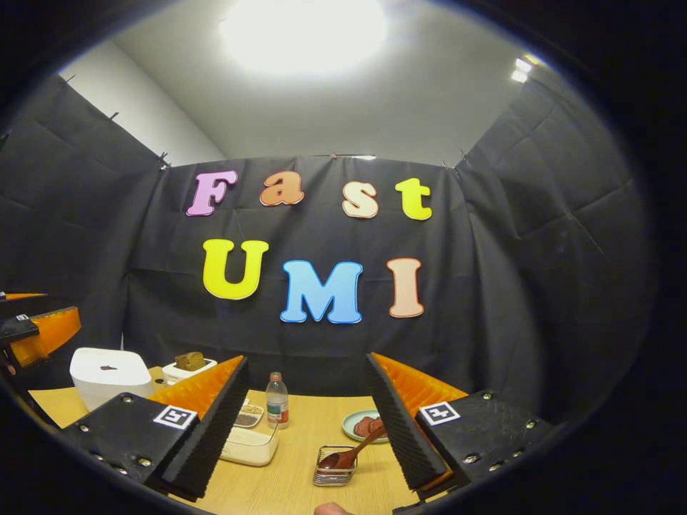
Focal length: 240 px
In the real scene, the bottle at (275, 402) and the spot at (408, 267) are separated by 2.7 feet, point to point.
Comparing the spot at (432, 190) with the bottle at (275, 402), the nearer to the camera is the bottle at (275, 402).
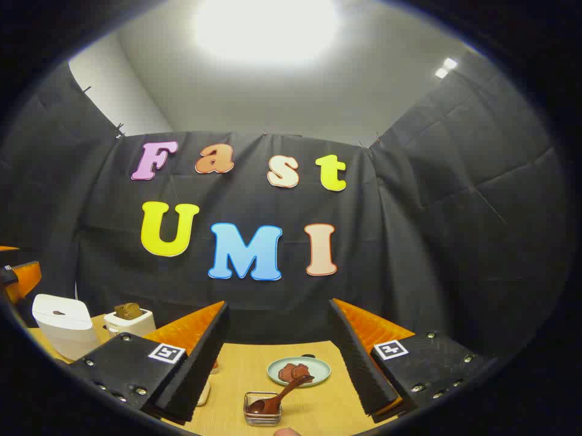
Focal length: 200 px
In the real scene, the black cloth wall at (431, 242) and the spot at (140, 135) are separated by 6.3 feet, point to point.
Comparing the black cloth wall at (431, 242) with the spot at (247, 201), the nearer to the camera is the black cloth wall at (431, 242).
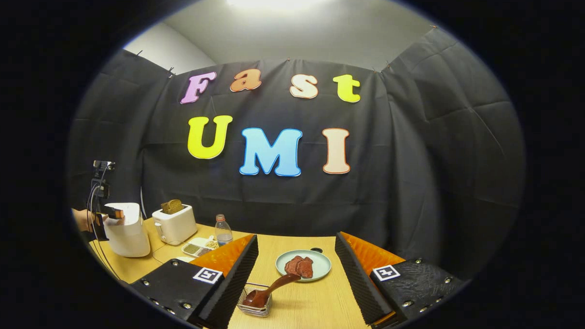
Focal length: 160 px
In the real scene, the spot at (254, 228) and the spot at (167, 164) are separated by 2.6 feet, point to point.
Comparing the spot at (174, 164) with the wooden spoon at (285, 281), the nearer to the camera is the wooden spoon at (285, 281).
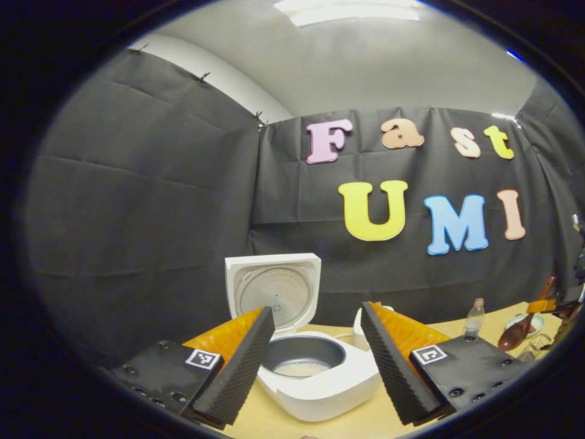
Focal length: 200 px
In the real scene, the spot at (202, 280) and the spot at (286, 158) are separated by 3.1 feet, point to point.
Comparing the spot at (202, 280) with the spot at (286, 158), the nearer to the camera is the spot at (202, 280).
